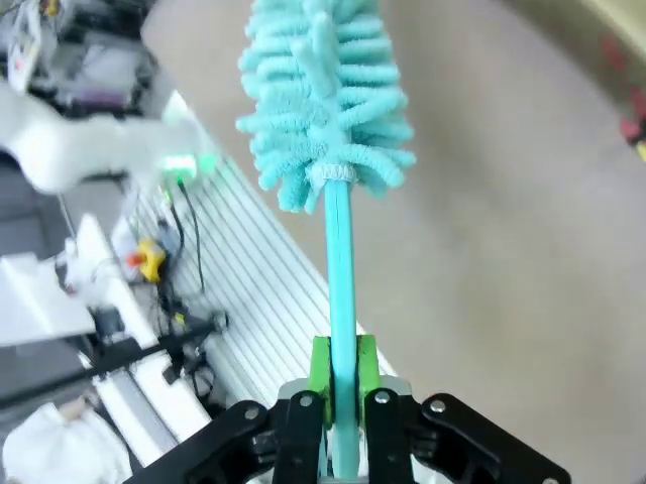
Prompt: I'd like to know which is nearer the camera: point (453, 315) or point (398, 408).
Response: point (398, 408)

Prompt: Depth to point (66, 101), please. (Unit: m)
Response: 1.717 meters

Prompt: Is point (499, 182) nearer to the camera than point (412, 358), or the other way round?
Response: point (499, 182)

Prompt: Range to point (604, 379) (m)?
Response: 0.308 meters

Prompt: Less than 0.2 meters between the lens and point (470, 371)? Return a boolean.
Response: false

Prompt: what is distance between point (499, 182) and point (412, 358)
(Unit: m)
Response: 0.235 meters

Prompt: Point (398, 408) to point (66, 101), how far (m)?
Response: 2.475 meters

